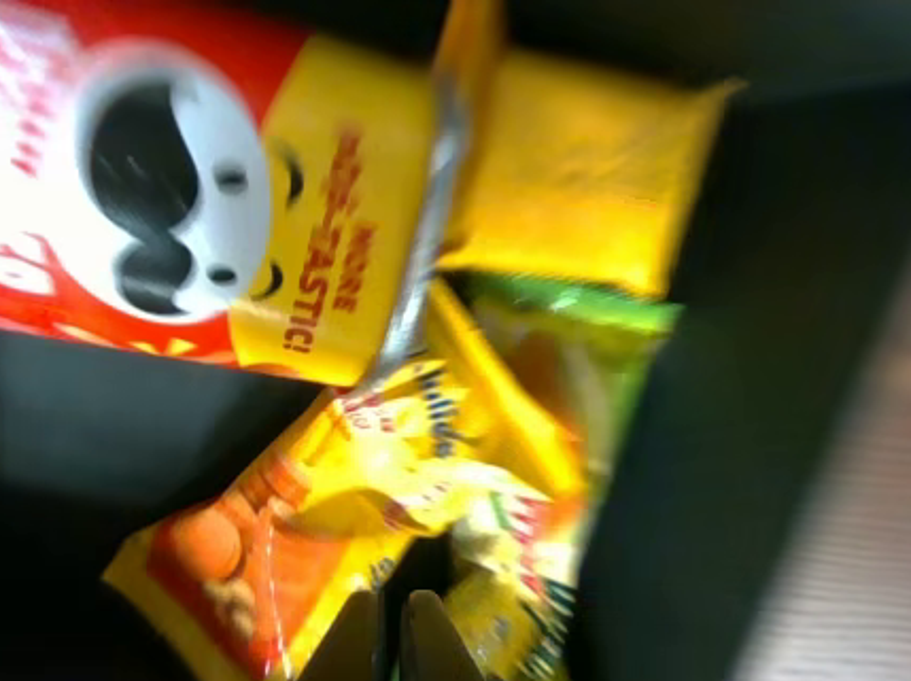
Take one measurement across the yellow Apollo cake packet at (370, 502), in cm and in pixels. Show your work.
Real size ≈ 10.5 cm
Endpoints: (183, 658), (515, 382)
Apparent size = sqrt((515 - 183)^2 + (658 - 382)^2) = 432 px
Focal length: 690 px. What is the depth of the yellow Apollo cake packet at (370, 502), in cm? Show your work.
Distance from the camera = focal length * real size / apparent size = 690 * 10.5 / 432 = 16.8 cm
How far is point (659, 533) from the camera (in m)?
0.177
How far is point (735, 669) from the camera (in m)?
0.147
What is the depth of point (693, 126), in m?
0.158
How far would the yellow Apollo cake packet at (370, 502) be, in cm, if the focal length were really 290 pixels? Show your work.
Distance from the camera = focal length * real size / apparent size = 290 * 10.5 / 432 = 7.0 cm
